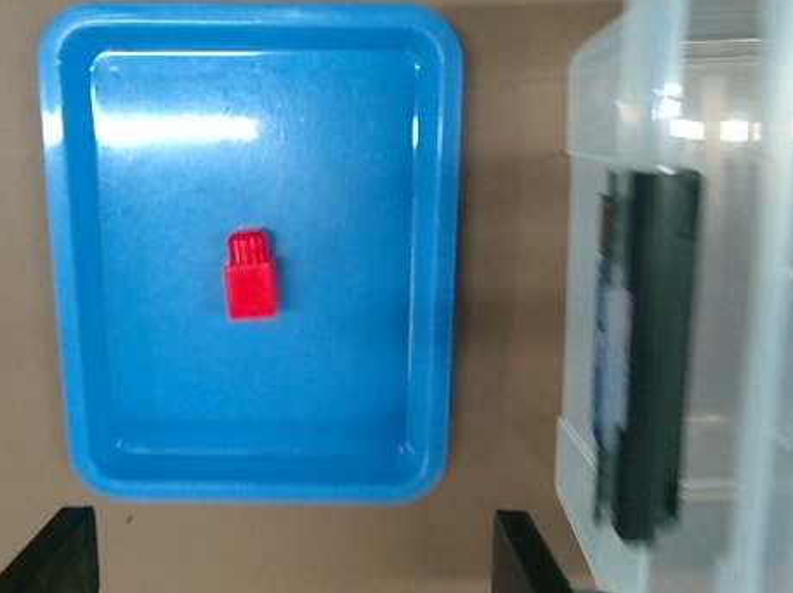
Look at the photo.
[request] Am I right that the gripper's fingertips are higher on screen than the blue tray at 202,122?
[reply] No.
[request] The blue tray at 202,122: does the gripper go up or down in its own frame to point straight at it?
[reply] Move up.
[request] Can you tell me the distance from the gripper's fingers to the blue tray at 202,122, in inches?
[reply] Looks like 13.5 inches.
